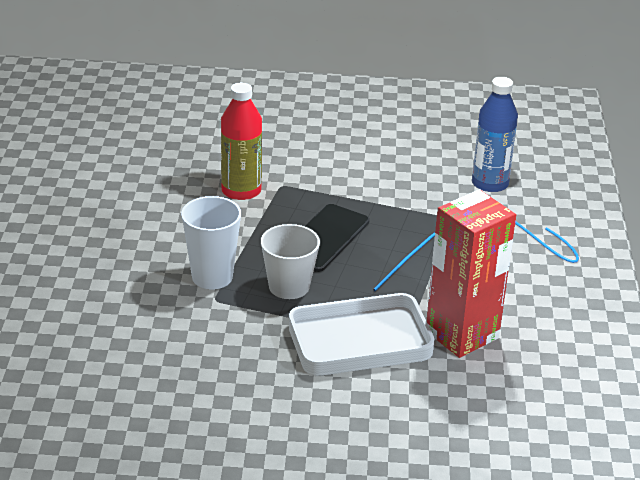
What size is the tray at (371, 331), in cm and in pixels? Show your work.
Actual size ≈ 18.1 cm
Edges: (294, 343), (427, 324)
Size in pixels = sqrt((427 - 294)^2 + (343 - 324)^2) = 134 px
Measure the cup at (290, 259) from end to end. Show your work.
Actual size ≈ 10.3 cm
Edges: (290, 224), (290, 298)
Size in pixels = 298 - 224 = 74 px
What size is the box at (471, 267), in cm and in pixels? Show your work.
Actual size ≈ 22.2 cm
Edges: (462, 356), (479, 189)
Size in pixels = sqrt((479 - 462)^2 + (356 - 189)^2) = 168 px
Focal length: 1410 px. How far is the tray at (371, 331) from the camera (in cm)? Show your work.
Distance from the camera = focal length * actual size / size in pixels = 1410 * 18.1 / 134 = 190.5 cm
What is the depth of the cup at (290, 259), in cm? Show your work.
Distance from the camera = focal length * actual size / size in pixels = 1410 * 10.3 / 74 = 196.3 cm
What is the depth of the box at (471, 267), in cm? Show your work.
Distance from the camera = focal length * actual size / size in pixels = 1410 * 22.2 / 168 = 186.3 cm
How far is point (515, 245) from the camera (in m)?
2.05
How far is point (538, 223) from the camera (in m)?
2.10
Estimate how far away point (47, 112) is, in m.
2.31
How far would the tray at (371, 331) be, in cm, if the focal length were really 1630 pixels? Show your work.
Distance from the camera = focal length * actual size / size in pixels = 1630 * 18.1 / 134 = 220.2 cm
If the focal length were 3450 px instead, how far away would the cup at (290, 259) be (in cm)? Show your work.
Distance from the camera = focal length * actual size / size in pixels = 3450 * 10.3 / 74 = 480.2 cm
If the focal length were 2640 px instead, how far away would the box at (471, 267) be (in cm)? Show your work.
Distance from the camera = focal length * actual size / size in pixels = 2640 * 22.2 / 168 = 348.9 cm
